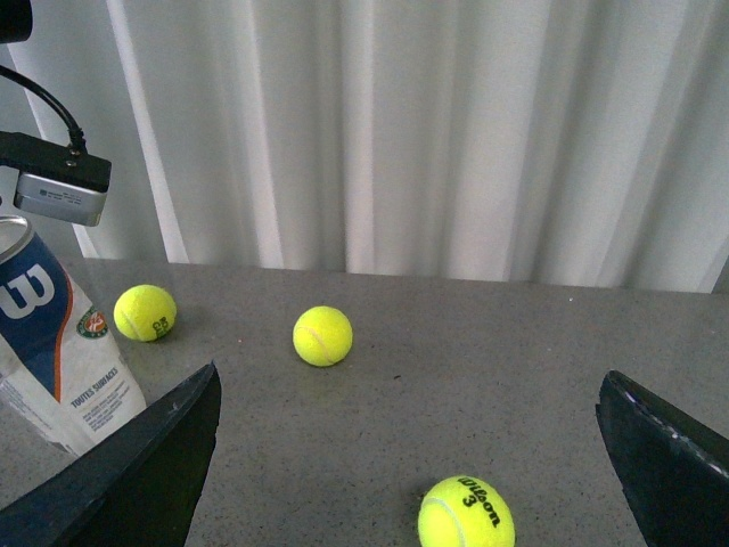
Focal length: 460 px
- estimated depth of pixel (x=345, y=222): 692 mm
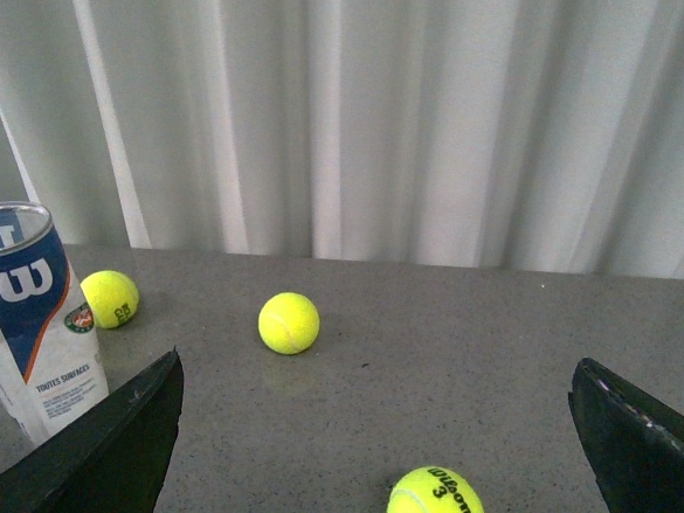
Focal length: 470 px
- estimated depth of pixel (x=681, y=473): 72 mm
